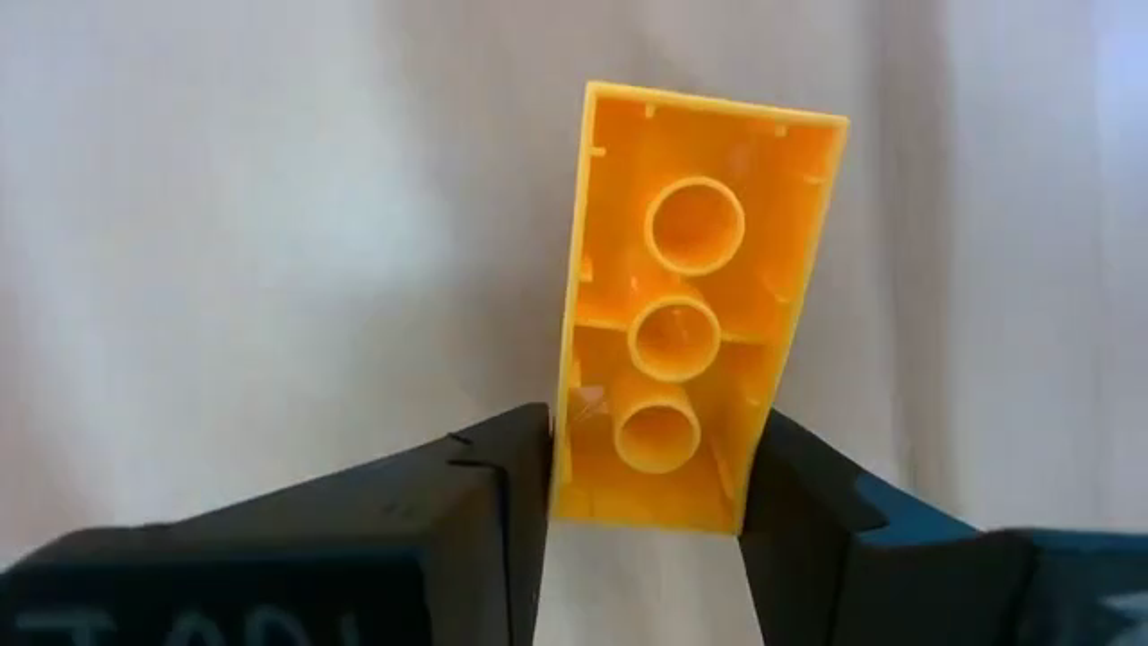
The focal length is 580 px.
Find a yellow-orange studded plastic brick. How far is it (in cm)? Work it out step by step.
Pixel: (707, 171)
Endpoints: (657, 525), (718, 100)
Size in the image = √((718 - 657)² + (525 - 100)²) = 429 px
Actual size ≈ 6.3 cm
Distance from the camera = focal length × actual size / size in the image = 580 × 6.3 / 429 = 8.5 cm
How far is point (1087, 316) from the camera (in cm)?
11.6
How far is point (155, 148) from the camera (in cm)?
11.2
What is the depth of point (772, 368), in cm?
8.1
